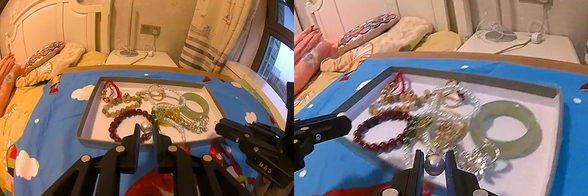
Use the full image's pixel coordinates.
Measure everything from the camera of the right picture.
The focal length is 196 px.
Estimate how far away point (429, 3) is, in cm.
98.0
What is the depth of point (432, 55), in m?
0.44
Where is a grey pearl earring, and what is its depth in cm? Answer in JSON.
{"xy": [433, 164], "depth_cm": 12.4}
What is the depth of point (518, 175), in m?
0.17
